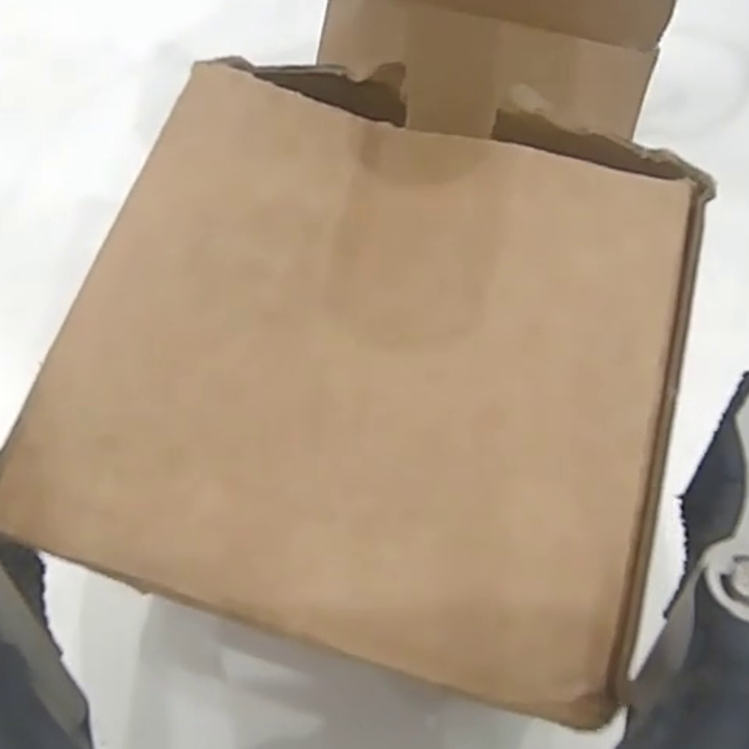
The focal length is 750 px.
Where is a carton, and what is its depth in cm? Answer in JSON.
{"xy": [366, 380], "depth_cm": 10.3}
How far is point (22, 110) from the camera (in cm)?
26.2
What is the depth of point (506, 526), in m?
0.095
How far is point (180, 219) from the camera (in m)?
0.120
